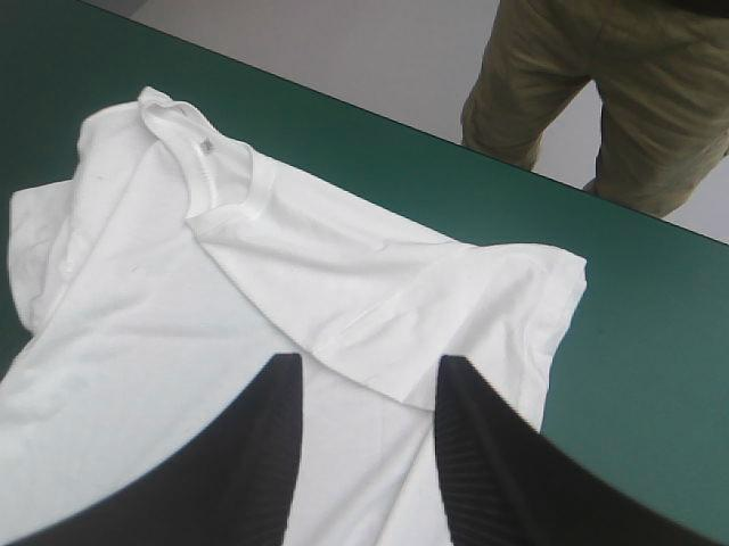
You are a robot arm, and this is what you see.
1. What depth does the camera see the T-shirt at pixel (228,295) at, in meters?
0.521 meters from the camera.
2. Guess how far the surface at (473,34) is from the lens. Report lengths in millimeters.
Approximately 1582 millimeters.
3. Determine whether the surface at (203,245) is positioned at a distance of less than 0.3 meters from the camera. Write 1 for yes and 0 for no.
0
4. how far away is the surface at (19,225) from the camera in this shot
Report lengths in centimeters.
I'd say 57.0 centimeters.
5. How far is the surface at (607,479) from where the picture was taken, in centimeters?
About 43.3 centimeters from the camera.
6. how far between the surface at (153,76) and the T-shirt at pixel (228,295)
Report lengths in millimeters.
About 316 millimeters apart.
